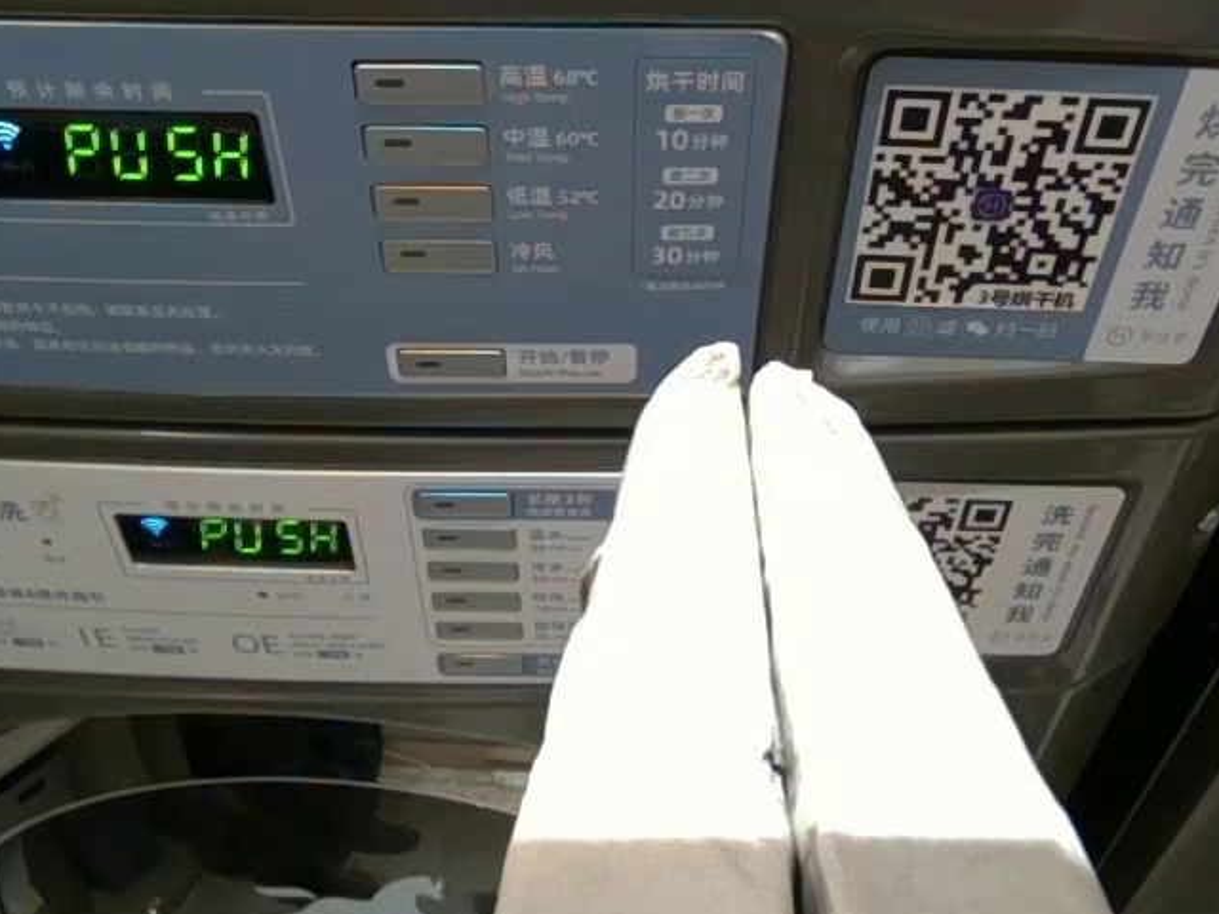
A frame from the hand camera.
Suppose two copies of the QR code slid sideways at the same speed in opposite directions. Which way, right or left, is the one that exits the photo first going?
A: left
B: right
B
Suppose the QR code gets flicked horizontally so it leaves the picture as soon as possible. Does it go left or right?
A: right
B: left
A
